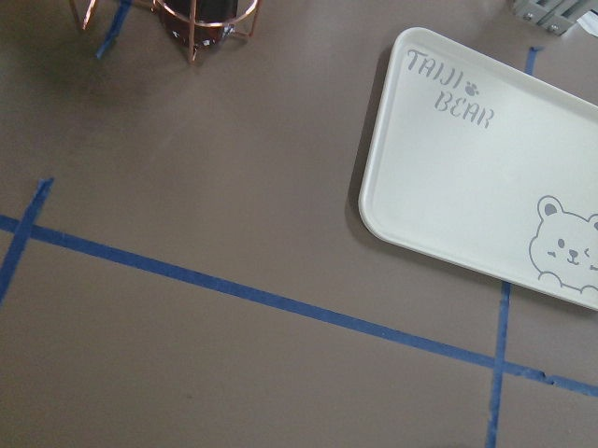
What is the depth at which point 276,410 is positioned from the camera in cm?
32.8

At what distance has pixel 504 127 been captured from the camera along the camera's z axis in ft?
1.437

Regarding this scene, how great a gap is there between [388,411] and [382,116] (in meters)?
0.256

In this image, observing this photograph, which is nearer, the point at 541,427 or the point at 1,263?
the point at 1,263

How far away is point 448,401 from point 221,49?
36.0cm

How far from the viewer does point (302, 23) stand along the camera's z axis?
0.407 meters

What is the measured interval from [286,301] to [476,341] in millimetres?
177

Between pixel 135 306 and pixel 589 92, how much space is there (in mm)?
519

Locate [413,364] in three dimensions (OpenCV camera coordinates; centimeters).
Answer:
(9.6, 11.6, 36.6)

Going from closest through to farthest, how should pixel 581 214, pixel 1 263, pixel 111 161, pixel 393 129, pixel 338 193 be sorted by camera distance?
pixel 1 263 < pixel 111 161 < pixel 338 193 < pixel 393 129 < pixel 581 214

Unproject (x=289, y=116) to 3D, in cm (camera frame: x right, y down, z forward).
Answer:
(-0.9, -9.7, 38.3)

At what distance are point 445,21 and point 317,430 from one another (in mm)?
413

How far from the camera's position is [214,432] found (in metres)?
0.314

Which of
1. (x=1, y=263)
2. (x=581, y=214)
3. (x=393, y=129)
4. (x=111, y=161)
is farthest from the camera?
(x=581, y=214)

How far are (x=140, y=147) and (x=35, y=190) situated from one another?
8.2cm

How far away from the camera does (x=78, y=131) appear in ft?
1.098

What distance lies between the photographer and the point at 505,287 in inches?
15.89

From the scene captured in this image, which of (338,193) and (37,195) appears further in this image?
(338,193)

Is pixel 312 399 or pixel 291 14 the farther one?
pixel 291 14

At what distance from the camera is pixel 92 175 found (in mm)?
330

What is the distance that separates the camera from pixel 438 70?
0.432 metres

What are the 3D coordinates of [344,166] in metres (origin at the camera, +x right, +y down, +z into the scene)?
(0.040, -0.053, 0.386)

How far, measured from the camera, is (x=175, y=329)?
1.056 ft
